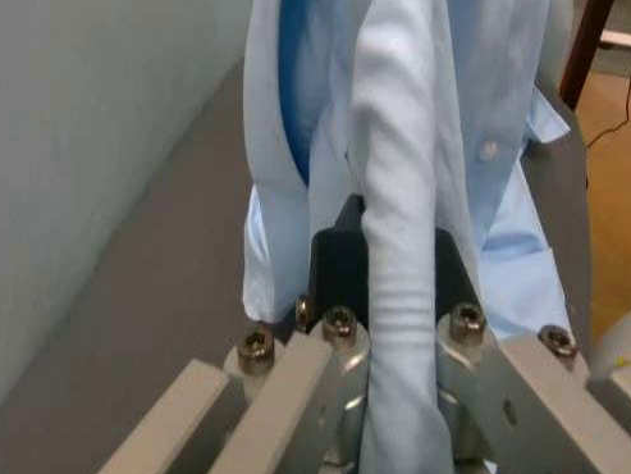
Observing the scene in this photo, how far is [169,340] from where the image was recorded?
0.505 meters

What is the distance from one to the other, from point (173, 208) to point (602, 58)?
4.833 ft

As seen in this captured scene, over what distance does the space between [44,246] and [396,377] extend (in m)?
0.537

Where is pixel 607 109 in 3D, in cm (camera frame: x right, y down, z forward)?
(90.2, -29.5, 122.3)

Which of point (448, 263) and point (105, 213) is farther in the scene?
point (105, 213)

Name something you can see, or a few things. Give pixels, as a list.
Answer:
- shirt [394, 263]

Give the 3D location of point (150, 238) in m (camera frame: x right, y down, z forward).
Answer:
(-0.232, 0.002, 0.591)

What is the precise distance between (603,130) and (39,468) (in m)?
1.418

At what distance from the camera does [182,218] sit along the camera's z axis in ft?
1.983

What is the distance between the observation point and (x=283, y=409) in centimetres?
7.3

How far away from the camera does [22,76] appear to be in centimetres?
45.6

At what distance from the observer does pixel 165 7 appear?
0.629 meters

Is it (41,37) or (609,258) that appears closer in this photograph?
(41,37)

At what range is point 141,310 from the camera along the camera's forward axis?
1.740 feet

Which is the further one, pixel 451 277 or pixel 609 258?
pixel 609 258

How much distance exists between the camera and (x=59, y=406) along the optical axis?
0.478 m

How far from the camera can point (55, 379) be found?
495 mm

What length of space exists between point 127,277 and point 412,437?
1.767ft
